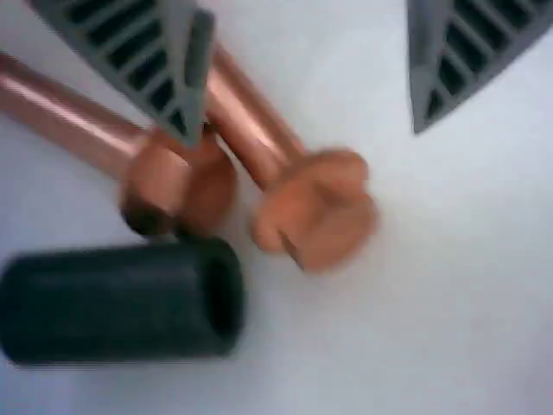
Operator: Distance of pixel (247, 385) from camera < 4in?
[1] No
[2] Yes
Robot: 1
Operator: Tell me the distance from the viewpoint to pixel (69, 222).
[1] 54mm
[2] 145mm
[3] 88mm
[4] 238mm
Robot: 2
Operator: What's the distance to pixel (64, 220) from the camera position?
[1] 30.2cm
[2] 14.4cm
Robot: 2
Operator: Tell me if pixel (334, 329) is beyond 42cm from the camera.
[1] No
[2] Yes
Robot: 1
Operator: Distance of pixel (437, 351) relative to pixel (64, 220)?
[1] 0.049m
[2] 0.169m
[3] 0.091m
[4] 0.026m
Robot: 2
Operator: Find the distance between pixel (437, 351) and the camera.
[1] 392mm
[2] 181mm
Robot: 2
